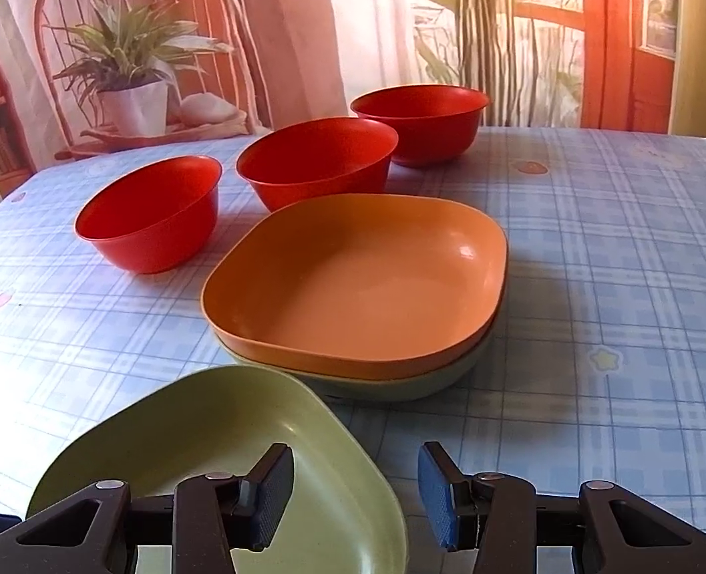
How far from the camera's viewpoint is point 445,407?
0.746ft

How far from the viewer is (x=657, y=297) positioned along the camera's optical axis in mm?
261

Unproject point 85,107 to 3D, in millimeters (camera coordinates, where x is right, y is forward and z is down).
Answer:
(-453, 732, -315)

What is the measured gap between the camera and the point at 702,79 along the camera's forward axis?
1.439 feet

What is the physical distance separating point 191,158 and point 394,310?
8.80 inches

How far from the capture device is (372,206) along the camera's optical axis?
1.045 ft

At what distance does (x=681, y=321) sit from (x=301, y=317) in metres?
0.220

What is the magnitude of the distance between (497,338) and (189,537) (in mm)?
214

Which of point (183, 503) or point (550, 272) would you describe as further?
point (550, 272)

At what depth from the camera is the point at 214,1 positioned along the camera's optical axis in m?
0.559

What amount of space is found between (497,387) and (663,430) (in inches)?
3.34

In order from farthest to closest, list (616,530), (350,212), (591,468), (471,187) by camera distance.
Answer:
(471,187)
(350,212)
(591,468)
(616,530)

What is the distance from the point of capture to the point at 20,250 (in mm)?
442

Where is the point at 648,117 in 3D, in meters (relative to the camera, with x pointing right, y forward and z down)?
(0.331, 0.477, -0.201)

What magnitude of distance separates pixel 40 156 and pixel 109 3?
0.400 meters

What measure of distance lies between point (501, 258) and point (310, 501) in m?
0.152

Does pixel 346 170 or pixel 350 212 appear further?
pixel 346 170

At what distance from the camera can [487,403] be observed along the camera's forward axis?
225 millimetres

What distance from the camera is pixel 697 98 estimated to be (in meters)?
0.450

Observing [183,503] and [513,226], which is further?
[513,226]

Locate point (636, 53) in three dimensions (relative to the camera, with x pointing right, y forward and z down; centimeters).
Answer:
(30.6, 44.4, -26.5)

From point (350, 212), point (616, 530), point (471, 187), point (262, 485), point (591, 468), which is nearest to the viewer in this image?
point (616, 530)

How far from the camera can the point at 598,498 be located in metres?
0.078
